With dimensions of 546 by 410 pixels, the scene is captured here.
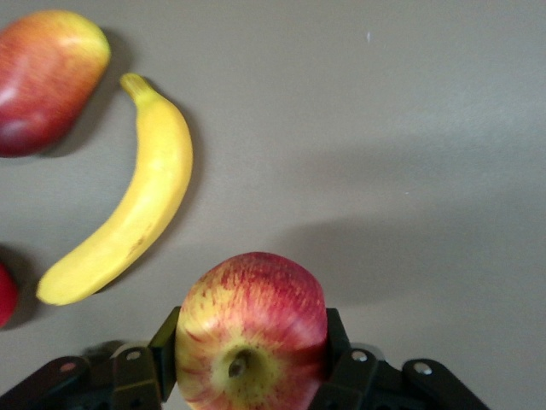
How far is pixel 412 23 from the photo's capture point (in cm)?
25.0

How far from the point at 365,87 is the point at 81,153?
235 mm

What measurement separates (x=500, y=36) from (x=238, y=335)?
0.28 meters

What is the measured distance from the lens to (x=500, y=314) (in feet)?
0.89

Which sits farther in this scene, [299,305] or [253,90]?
[253,90]

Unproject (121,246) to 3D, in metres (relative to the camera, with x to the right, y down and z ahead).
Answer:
(-0.110, 0.027, 0.236)

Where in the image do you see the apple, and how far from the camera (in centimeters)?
(252, 334), 12.2 centimeters

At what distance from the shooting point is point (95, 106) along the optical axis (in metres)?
0.27

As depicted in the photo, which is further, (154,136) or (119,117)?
(119,117)

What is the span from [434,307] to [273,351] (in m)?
0.20

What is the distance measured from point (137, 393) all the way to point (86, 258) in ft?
0.60

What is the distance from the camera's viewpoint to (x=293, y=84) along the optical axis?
257mm

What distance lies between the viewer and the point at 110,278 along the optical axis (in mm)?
248

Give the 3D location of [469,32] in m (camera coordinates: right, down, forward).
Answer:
(0.147, -0.134, 0.249)

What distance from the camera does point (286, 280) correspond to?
0.13 meters

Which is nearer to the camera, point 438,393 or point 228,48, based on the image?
point 438,393

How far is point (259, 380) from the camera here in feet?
0.42

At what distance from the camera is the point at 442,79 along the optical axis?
253 millimetres
